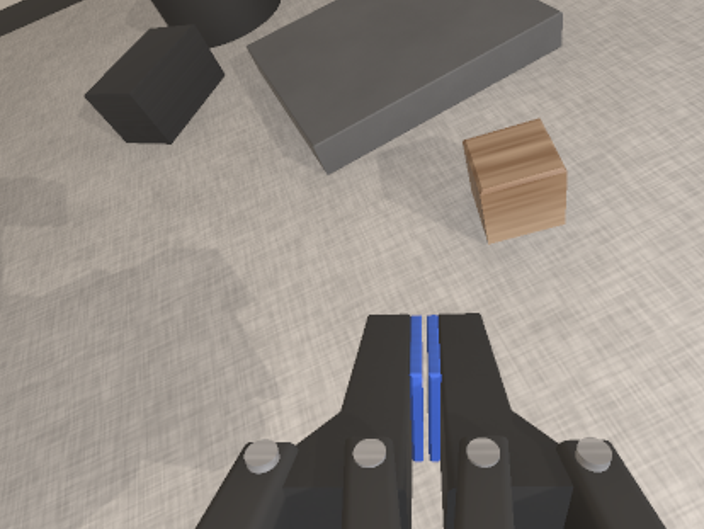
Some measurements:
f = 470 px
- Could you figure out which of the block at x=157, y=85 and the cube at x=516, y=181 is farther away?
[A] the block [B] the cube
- [A] the block
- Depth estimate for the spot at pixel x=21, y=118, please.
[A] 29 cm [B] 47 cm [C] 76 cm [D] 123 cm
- [B] 47 cm
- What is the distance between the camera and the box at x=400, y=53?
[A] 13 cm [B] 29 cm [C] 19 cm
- [B] 29 cm
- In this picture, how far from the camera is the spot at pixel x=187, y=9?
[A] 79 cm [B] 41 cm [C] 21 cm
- [B] 41 cm
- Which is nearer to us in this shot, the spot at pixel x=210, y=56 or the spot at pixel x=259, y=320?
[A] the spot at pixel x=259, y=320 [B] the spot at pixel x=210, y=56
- [A] the spot at pixel x=259, y=320
